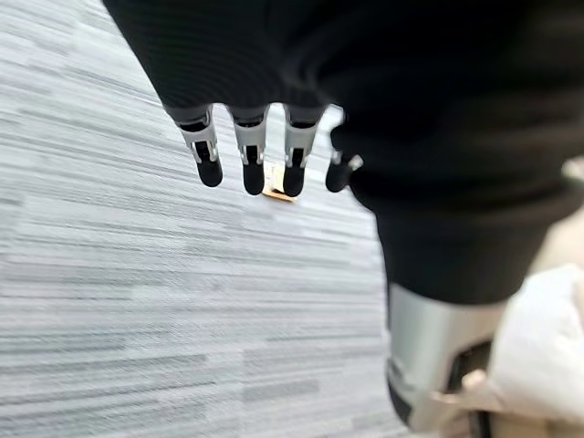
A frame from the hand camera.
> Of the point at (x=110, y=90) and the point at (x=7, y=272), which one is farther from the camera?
The point at (x=110, y=90)
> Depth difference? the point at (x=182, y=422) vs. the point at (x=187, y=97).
About 0.456 metres
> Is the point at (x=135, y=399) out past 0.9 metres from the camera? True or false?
False
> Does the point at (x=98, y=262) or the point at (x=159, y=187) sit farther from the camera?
The point at (x=159, y=187)
